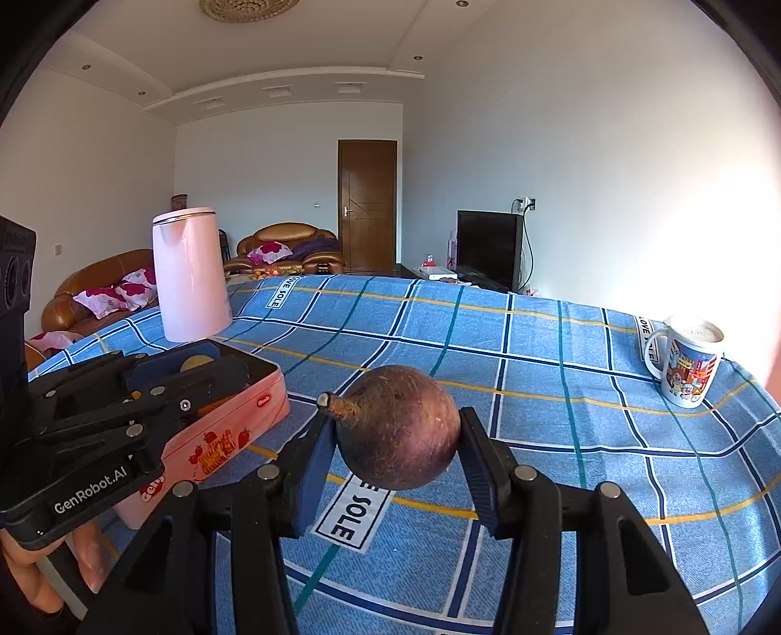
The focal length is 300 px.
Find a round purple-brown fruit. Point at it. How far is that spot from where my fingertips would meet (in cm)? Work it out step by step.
Where the fingertips would meet: pixel (396, 419), depth ≈ 12.9 cm
Round purple-brown fruit: pixel (397, 422), depth ≈ 9.3 cm
Ahead = object depth - fingertip depth = 9.3 - 12.9 = -3.6 cm
Right of the fingertips ≈ 0.0 cm
Down from the fingertips ≈ -0.9 cm
Total distance = √(ahead² + right² + down²) = √((-3.6)² + 0.0² + (-0.9)²) = 3.7 cm
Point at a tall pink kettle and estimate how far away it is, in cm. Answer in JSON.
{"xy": [185, 241], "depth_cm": 36.5}
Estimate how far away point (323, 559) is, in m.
0.137
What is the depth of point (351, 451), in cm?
9.5
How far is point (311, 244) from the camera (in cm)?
347.7
